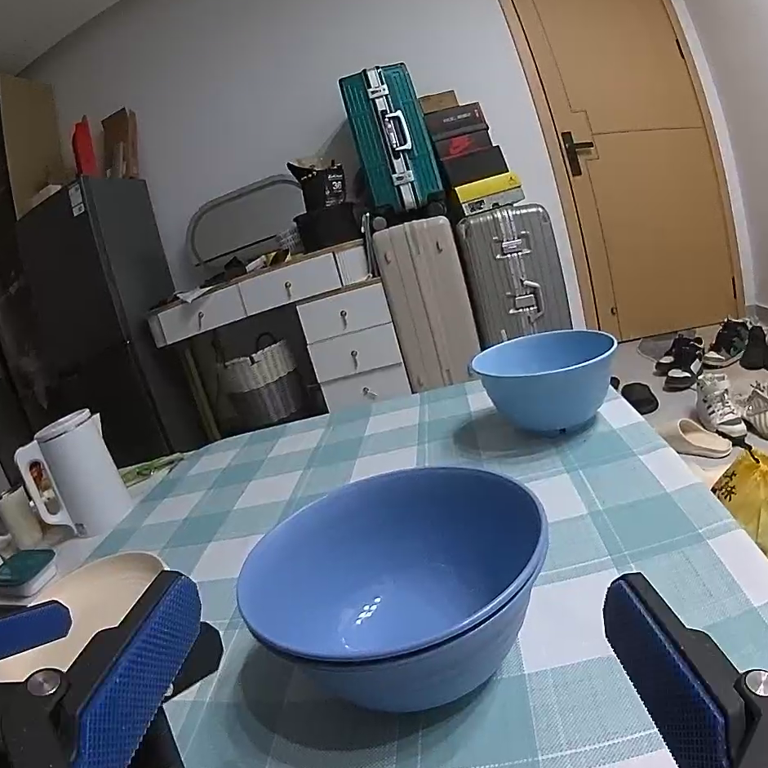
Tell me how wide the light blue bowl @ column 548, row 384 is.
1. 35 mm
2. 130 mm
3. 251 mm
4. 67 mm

2

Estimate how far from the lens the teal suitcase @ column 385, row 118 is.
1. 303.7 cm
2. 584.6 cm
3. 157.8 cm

3

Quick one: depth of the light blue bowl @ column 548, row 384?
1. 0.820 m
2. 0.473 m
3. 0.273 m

2

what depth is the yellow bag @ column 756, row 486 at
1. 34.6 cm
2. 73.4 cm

2

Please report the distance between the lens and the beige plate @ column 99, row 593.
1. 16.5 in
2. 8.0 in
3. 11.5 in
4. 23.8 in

1

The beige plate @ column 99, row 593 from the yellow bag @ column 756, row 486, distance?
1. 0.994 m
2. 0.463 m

1

